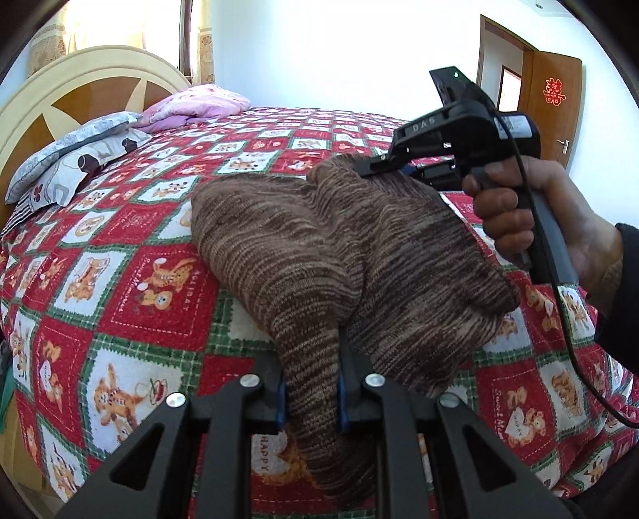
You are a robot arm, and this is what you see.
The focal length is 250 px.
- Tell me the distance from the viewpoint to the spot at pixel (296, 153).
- Roughly 41.2 centimetres
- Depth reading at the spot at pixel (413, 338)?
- Roughly 10.9 centimetres
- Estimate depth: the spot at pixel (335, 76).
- Roughly 163.1 centimetres
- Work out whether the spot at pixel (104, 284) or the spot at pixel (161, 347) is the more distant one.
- The spot at pixel (104, 284)
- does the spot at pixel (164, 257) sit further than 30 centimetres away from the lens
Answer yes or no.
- No
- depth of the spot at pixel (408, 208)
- Roughly 14.9 centimetres
